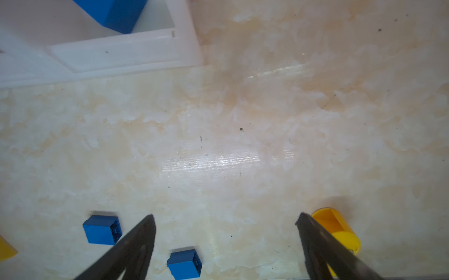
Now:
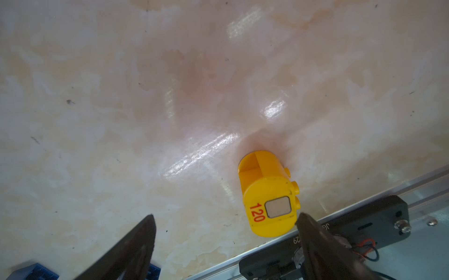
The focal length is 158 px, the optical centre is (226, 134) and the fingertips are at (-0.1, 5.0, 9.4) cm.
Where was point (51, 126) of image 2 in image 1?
[218, 136]
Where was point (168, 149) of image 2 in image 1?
[277, 182]
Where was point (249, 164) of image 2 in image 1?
[326, 216]
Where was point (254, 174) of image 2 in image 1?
[334, 225]
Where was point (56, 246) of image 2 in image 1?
[143, 210]
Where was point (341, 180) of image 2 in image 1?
[375, 253]
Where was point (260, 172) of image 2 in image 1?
[340, 226]
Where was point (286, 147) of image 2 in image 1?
[351, 214]
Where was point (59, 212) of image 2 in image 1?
[170, 188]
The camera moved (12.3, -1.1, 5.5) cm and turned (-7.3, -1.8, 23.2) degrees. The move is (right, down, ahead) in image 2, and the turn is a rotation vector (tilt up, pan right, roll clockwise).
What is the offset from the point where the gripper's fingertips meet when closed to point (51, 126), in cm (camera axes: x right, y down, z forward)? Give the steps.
Same point in image 1: (218, 136)
Lens distortion: small
Corrected for the turn = (218, 136) rotated by (7.3, 1.8, -23.2) degrees = (220, 118)
Shift in x = 220 - 51 = 169 px
Pixels from centre = 220 - 226 = -6 px
Depth = (focal length · move right - pixels from centre · move ahead) / shift = (158 · 12.3 - (-6) · 5.5) / 169 = (1943.4 - (-33)) / 169 = 1976.4 / 169 = 11.7 cm
Right of the camera ≈ -13.1 cm
Down from the camera ≈ -0.5 cm
Offset = (right, down, depth) - fingertips = (-13.1, -0.5, 11.7) - (-0.1, 5.0, 9.4) = (-13.0, -5.5, 2.3) cm
Would closing now pinch that exact spot? no
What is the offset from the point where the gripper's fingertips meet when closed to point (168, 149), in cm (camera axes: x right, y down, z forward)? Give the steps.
Same point in image 1: (277, 182)
Lens distortion: small
Corrected for the turn = (277, 182) rotated by (7.3, 1.8, -23.2) degrees = (292, 137)
Shift in x = 292 - 168 = 124 px
Pixels from centre = 292 - 226 = 66 px
Depth = (focal length · move right - pixels from centre · move ahead) / shift = (158 · 12.3 - 66 · 5.5) / 124 = (1943.4 - 363) / 124 = 1580.4 / 124 = 12.7 cm
Right of the camera = (x - centre x) · depth / focal length = (168 - 226) · 12.7 / 158 = -4.7 cm
Down from the camera = (y - centre y) · depth / focal length = (149 - 134) · 12.7 / 158 = 1.2 cm
Offset = (right, down, depth) - fingertips = (-4.7, 1.2, 12.7) - (-0.1, 5.0, 9.4) = (-4.6, -3.8, 3.3) cm
Would closing now pinch that exact spot? no
